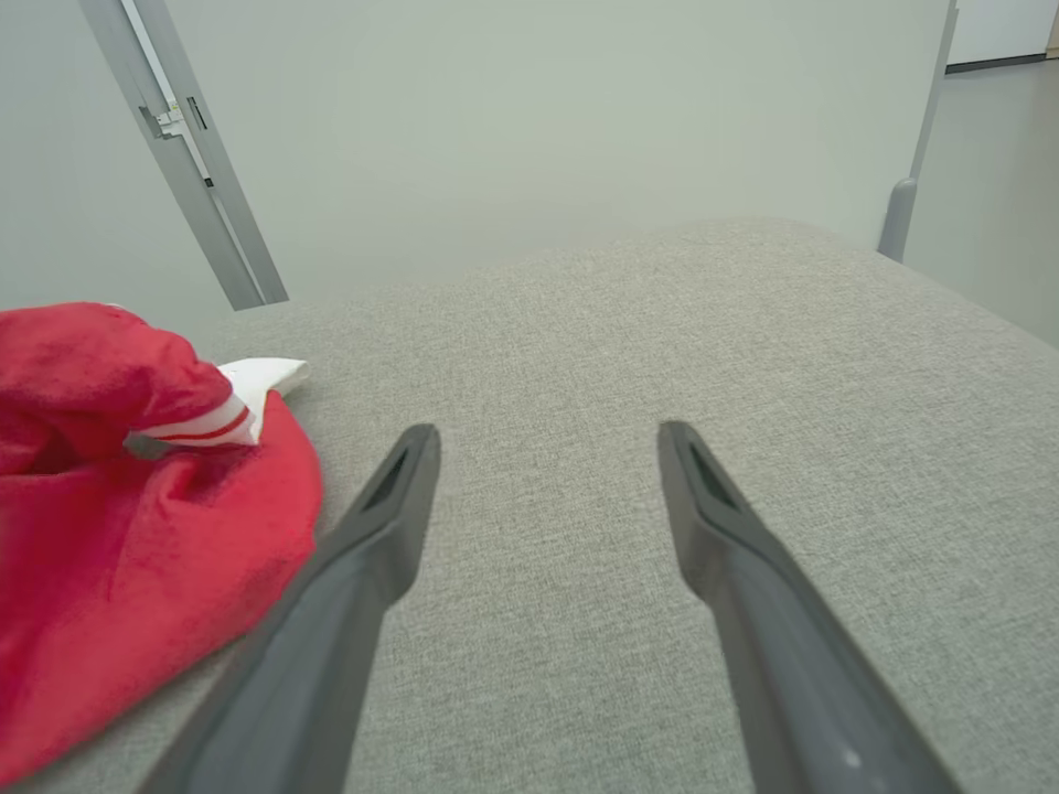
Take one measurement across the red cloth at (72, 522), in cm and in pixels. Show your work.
Physical size ≈ 15.0 cm
Edge pixels: (72, 304), (72, 746)
Size in pixels = 746 - 304 = 442 px
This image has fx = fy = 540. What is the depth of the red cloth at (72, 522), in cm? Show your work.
Distance = focal length · physical size / size in pixels = 540 · 15.0 / 442 = 18.3 cm
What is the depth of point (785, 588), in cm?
7.1
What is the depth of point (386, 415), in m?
0.280
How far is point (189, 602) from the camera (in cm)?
17.6
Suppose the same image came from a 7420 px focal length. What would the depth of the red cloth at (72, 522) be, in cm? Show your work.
Distance = focal length · physical size / size in pixels = 7420 · 15.0 / 442 = 251.8 cm
